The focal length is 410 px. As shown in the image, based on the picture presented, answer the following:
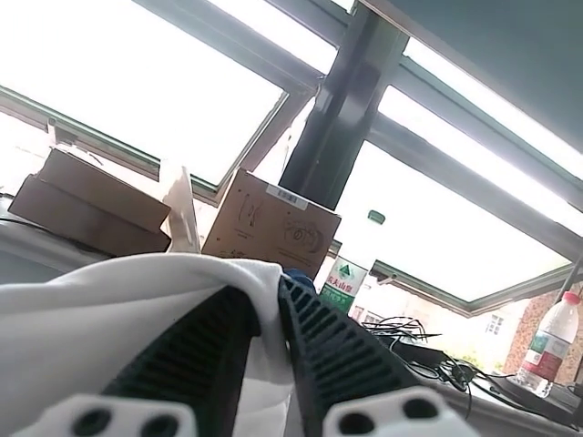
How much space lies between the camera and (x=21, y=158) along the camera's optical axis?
769 millimetres

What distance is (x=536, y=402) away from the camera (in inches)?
29.22

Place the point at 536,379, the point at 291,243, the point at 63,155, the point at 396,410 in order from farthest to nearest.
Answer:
the point at 536,379
the point at 291,243
the point at 63,155
the point at 396,410

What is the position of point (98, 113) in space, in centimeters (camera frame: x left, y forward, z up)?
(35.4, 78.2, 18.7)

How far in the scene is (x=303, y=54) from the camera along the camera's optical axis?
0.61m

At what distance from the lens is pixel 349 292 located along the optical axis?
68.7 cm

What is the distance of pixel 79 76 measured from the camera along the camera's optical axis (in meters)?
0.72

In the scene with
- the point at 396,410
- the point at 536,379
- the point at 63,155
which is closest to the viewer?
the point at 396,410

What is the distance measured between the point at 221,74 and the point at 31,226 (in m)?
0.37

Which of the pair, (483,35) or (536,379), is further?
(536,379)

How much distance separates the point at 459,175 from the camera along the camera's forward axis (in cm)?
75.2

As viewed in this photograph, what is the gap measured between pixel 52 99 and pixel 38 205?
39.6cm

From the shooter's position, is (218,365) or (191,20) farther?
(191,20)

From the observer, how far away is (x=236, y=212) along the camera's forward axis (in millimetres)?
572

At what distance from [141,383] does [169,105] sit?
2.394 feet

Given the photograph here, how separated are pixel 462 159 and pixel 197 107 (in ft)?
1.60

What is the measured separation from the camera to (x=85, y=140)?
0.79 meters

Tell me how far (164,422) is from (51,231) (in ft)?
1.53

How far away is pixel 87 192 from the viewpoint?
46.7 centimetres

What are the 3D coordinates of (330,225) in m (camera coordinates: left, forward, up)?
(-0.062, 0.599, -0.018)

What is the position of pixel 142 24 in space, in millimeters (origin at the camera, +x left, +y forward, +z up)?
(217, 624, 283)

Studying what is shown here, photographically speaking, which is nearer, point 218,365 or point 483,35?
point 218,365

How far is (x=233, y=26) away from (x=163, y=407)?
1.909ft
